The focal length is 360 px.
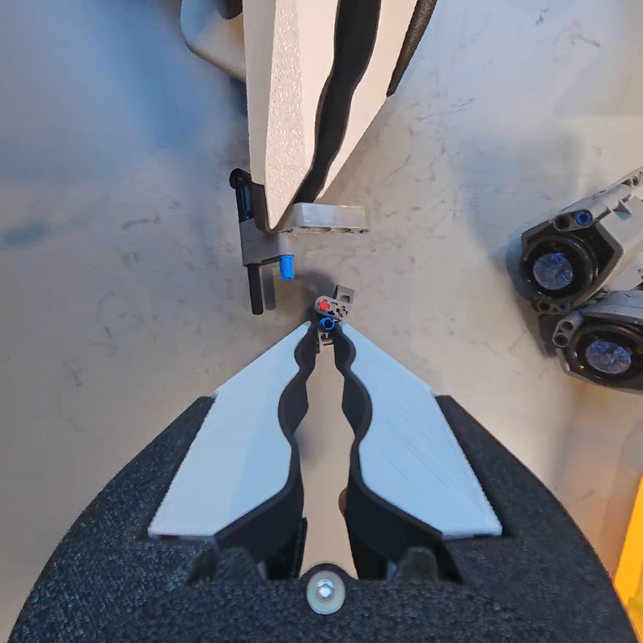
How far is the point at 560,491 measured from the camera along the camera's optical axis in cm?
16.8

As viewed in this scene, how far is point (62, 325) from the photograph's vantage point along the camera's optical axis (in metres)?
0.155

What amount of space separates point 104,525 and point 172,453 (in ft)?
0.059

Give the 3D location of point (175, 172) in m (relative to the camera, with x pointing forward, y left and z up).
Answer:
(0.167, 0.063, 0.063)

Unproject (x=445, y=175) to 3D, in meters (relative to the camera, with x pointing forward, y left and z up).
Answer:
(0.179, -0.060, 0.068)

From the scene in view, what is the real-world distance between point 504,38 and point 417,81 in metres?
0.051

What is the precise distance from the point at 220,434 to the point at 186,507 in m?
0.020

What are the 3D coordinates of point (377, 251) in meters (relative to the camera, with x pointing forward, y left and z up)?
(0.172, -0.027, 0.031)

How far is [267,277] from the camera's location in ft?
0.519

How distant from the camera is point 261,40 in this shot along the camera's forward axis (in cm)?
10.3

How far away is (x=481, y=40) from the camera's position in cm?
18.8

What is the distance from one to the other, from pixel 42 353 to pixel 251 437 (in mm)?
125

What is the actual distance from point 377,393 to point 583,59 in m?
0.213

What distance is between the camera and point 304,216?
0.415 ft

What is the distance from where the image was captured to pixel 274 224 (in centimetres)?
12.8

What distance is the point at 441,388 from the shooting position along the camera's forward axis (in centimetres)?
16.8

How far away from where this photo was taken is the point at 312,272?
0.168m

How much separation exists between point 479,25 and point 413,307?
5.52 inches
